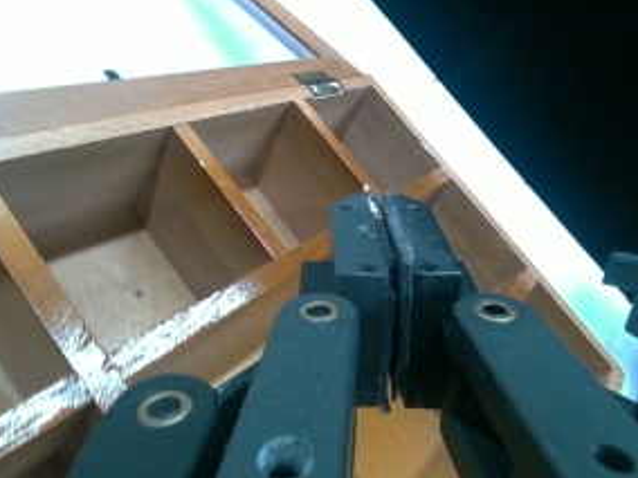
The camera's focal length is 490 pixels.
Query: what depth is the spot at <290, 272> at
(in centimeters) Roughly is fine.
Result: 15 cm
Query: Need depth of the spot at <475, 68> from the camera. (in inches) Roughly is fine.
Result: 40 in
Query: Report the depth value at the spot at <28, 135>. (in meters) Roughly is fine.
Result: 0.13 m
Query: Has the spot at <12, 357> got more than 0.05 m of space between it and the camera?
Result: yep
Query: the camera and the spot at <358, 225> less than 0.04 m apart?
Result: nope
